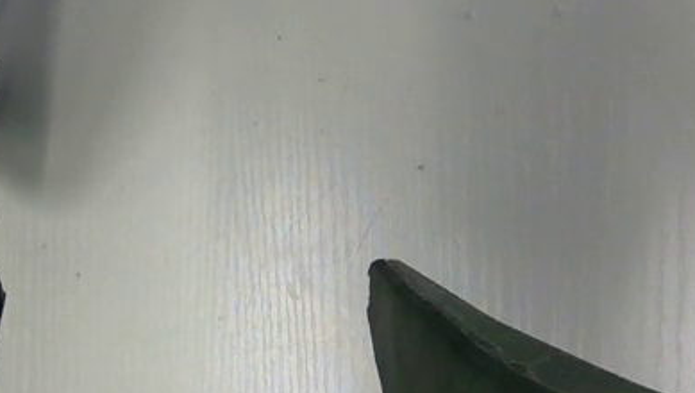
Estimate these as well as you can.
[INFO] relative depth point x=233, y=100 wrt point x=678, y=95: 0.039 m
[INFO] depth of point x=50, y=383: 0.311 m
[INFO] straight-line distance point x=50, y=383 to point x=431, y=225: 0.174 m
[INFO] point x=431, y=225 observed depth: 0.262 m
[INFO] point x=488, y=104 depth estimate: 0.256 m
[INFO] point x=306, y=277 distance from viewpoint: 0.276 m
